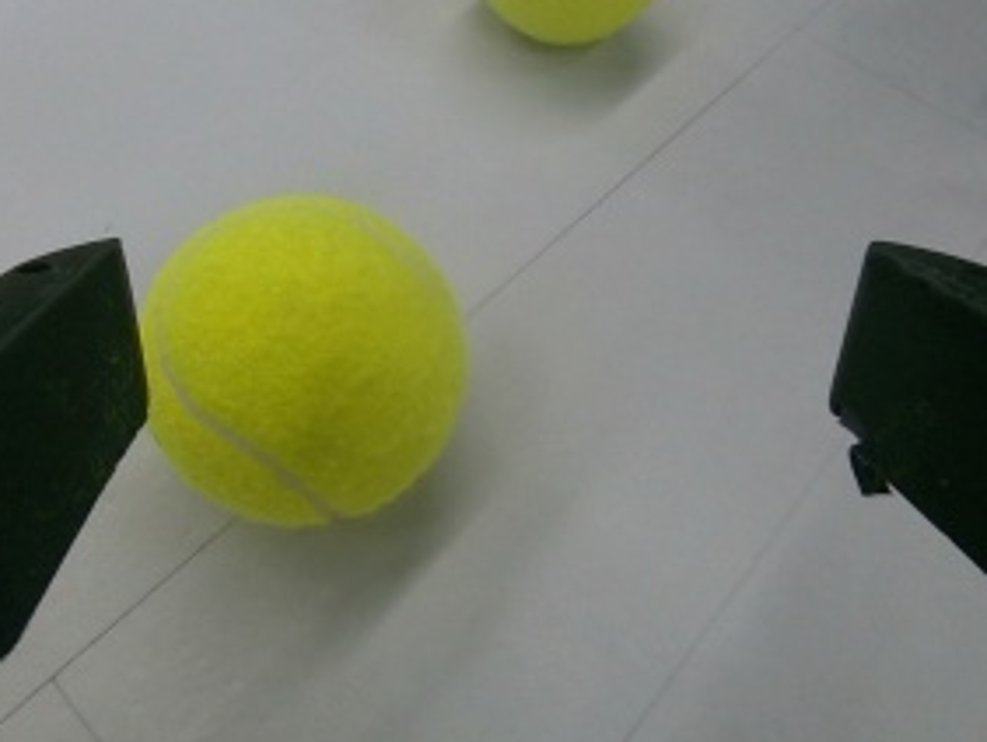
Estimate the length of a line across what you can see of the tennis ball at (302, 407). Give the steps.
Actual size ≈ 6.1 cm
Edges: (302, 197), (302, 523)
Apparent size = 523 - 197 = 326 px
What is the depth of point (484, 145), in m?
0.235
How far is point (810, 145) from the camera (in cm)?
24.6
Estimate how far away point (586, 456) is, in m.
0.181
